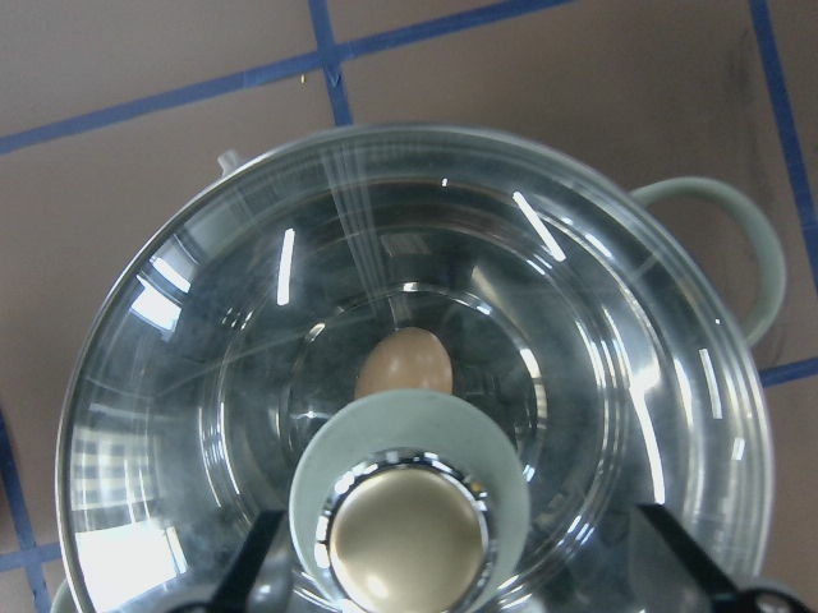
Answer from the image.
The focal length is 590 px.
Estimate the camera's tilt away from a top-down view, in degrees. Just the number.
2
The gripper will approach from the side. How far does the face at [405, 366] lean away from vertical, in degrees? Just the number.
61
